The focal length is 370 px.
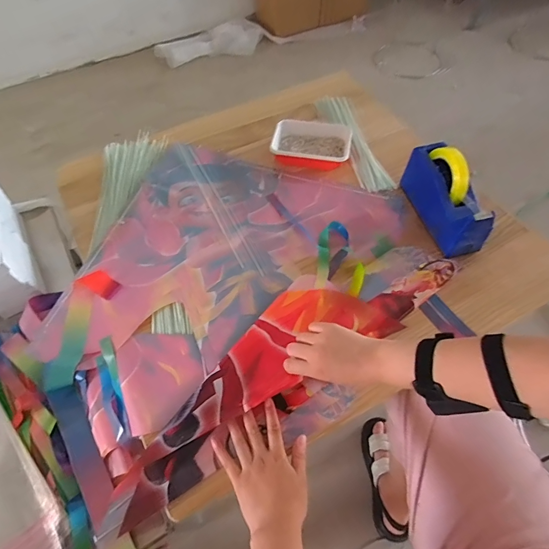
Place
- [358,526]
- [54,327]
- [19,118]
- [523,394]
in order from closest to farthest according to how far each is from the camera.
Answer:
[523,394] → [54,327] → [358,526] → [19,118]

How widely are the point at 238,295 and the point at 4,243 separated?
41.4 cm

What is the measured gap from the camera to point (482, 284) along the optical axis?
65.1 cm

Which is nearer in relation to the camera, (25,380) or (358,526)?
(25,380)

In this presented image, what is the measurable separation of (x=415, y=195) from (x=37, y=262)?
0.791m

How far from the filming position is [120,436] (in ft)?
1.760

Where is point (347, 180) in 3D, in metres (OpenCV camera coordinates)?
(0.156, -0.203, 0.811)

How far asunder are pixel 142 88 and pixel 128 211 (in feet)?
5.028

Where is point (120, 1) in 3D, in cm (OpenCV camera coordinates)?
(-87.1, -153.4, 212.7)

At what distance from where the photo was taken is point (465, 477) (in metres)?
0.472

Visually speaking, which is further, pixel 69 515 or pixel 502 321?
pixel 502 321

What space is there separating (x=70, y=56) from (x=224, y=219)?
229.9cm

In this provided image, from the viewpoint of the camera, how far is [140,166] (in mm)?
807

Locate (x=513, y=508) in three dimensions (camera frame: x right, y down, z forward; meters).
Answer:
(0.282, 0.277, 0.434)

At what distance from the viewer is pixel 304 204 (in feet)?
2.547

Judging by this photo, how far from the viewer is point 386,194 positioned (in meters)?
0.783

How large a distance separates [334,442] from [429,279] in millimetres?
577

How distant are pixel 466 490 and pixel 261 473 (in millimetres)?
261

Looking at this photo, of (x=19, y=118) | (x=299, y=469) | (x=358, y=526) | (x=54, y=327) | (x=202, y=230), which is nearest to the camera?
(x=299, y=469)

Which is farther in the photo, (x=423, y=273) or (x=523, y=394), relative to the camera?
(x=423, y=273)

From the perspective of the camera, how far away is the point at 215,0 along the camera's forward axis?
2183 mm

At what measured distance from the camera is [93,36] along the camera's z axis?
222.1 centimetres

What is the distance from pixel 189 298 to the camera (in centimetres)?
63.1
